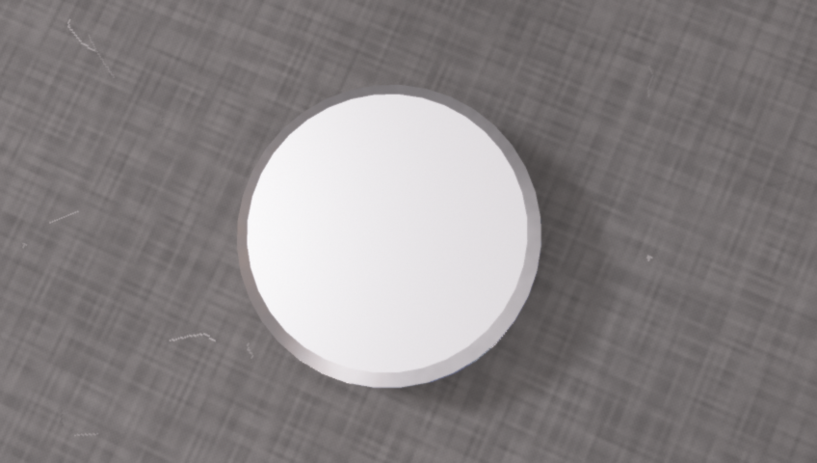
> What depth does the camera see the can located at (388, 236) at?
about 10.2 in
> Tell me how far into the scene the spot at pixel (371, 272) sits, measured from the camera.
about 10.2 in
> For this image, determine the depth of the spot at pixel (275, 257).
about 10.3 in
> the depth at the spot at pixel (328, 69)?
about 12.0 in
> Could you estimate how far the spot at pixel (811, 60) is from the camera?
about 11.6 in
